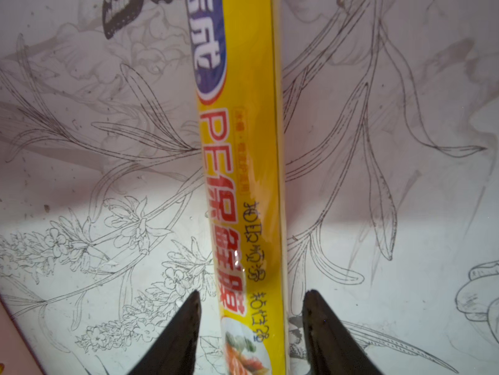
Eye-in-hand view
**Question:** Where is the yellow roll @ (244, 162) vertically relative to where my hand is pointing, in the wrist camera image? Answer in a sentence.
**Answer:** Aligning the fingers with the yellow roll @ (244, 162), as seen in the wrist camera, takes a vertical move of 5.6 cm up.

**Question:** Please report the left/right offset of the yellow roll @ (244, 162) from the gripper. Answer in a sentence.
**Answer:** With respect to the gripper tips, the lateral displacement of the yellow roll @ (244, 162) is 0.5 cm left.

**Question:** If the hand keeps moving straight where it points, how far until the fingertips are level with the yellow roll @ (244, 162)? Answer in a sentence.
**Answer:** For the fingertips to be even with the yellow roll @ (244, 162), the arm must advance 1.9 cm.

